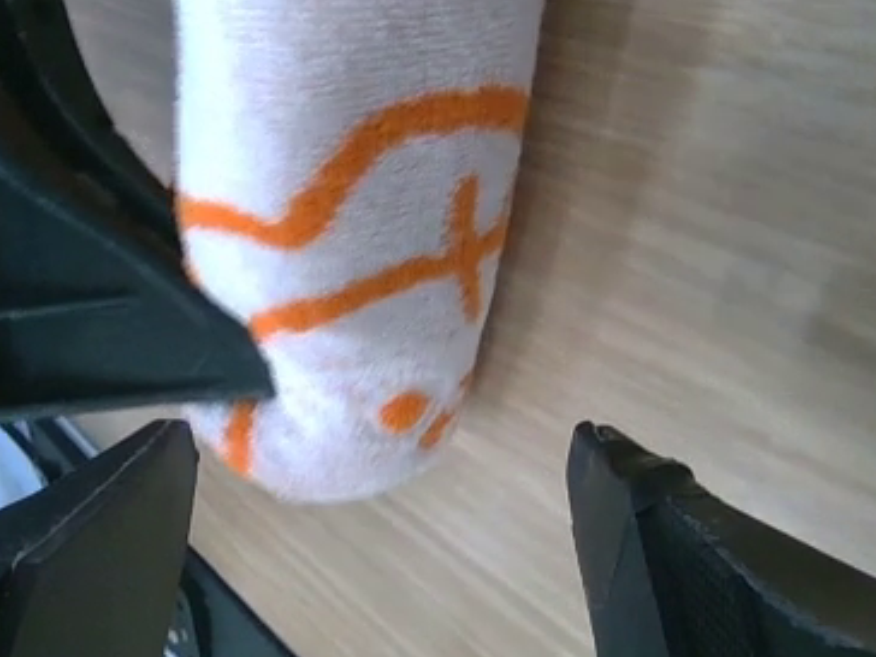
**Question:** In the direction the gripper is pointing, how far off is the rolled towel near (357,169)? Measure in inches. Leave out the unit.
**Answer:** 1.5

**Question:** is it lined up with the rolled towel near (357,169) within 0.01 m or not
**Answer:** No

